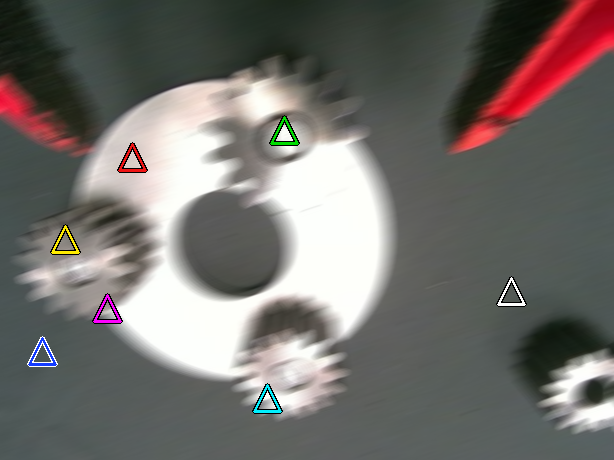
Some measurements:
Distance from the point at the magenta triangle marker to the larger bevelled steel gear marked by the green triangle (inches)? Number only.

3.9

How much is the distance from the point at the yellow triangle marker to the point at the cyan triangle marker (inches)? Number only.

3.9

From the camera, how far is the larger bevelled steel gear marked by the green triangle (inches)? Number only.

4.8

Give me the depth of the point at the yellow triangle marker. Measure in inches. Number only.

5.3

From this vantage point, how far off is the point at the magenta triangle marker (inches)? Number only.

5.7

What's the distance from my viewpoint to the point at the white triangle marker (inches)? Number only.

6.8

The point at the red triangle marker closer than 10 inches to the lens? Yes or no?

yes

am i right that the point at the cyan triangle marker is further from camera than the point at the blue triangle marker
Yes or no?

no

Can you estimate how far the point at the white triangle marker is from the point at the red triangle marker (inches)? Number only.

7.2

